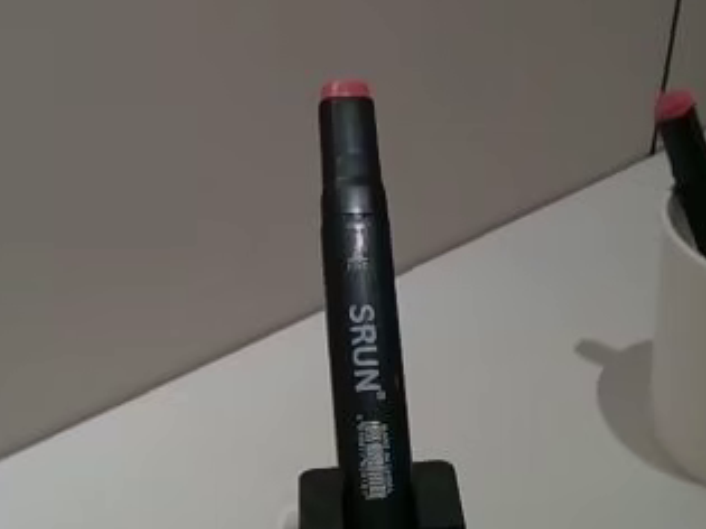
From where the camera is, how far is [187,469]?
37.5cm

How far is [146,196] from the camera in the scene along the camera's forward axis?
1.184 ft

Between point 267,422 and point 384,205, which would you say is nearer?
point 384,205

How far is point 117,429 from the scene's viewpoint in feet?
1.284

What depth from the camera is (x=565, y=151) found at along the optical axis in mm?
524

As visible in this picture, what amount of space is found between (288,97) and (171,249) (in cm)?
8.3

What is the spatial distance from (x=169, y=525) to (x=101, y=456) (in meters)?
0.048

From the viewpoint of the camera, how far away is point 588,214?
0.532 m

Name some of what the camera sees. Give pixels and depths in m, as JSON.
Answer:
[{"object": "pen", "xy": [355, 326], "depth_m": 0.172}]

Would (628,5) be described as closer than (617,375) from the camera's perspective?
No

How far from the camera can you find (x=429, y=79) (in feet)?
1.401

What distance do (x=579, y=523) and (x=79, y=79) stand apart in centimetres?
25.6

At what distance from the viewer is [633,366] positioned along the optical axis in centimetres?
42.8

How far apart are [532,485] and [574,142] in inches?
9.18

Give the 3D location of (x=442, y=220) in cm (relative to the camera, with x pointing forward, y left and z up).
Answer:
(48.5, -4.9, 2.4)

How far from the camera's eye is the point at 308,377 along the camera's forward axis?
16.37 inches

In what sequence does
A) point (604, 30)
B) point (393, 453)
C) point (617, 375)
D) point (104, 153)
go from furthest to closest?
point (604, 30) → point (617, 375) → point (104, 153) → point (393, 453)

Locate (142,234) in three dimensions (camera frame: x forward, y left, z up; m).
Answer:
(0.369, 0.088, 0.013)
